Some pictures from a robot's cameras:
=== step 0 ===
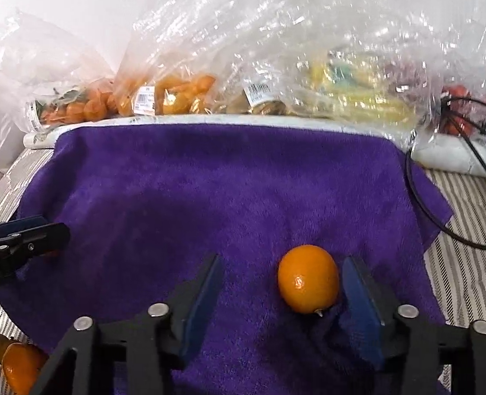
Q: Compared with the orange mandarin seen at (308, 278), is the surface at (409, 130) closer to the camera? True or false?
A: False.
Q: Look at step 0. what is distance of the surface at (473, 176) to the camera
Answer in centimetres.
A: Approx. 17.8 cm.
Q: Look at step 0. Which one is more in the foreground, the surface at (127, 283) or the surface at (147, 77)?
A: The surface at (127, 283).
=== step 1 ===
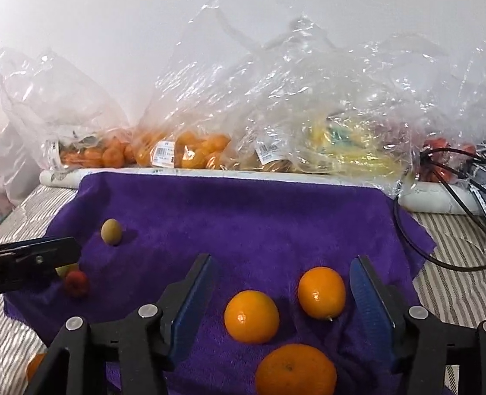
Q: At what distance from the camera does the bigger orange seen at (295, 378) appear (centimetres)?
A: Approx. 10.4 cm.
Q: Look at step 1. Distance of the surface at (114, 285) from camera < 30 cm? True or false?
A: True.
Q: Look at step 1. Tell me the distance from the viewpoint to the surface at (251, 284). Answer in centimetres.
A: Approx. 19.4 cm.
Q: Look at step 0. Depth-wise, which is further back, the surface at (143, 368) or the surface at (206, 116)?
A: The surface at (206, 116).
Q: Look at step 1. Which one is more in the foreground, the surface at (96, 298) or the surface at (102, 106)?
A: The surface at (96, 298).
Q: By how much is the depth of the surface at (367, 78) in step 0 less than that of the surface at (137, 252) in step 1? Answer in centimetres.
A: 4.9 cm.
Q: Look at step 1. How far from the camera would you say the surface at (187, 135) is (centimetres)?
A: Approx. 36.6 cm.
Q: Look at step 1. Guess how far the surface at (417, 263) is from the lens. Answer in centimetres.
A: Approx. 17.7 cm.
